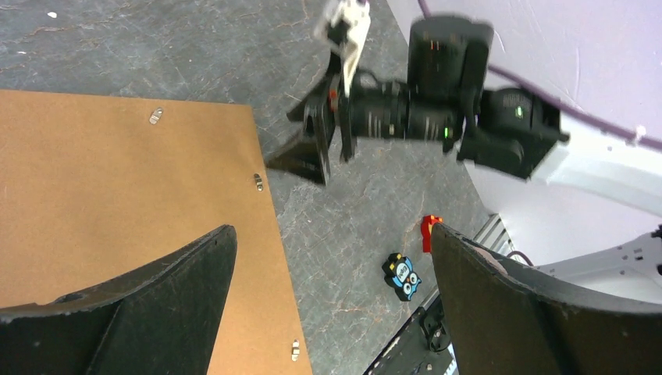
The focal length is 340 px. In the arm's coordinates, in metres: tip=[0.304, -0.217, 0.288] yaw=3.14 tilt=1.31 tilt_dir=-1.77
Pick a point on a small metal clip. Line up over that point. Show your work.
Small metal clip: pixel (154, 117)
Where the gripper would land: (180, 282)
Gap right in the picture ≈ -0.056 m
Gap up in the picture ≈ 0.174 m
Picture right, in the arm's axes = (cos(yaw), sin(yaw)) = (cos(3.14), sin(3.14)) = (-1.000, 0.002)
Picture up, in the arm's axes = (-sin(yaw), cos(yaw)) = (-0.002, -1.000)
Move = gap right * picture right + gap up * picture up = -0.056 * (-1.000, 0.002) + 0.174 * (-0.002, -1.000) = (0.056, -0.174) m
New position = tip + move = (0.304, -0.217) + (0.056, -0.174) = (0.360, -0.391) m
Length of the move = sqrt(0.056^2 + (-0.174)^2) = 0.183 m
Lined up to begin with (within 0.02 m)? 0.183 >= 0.02, so no
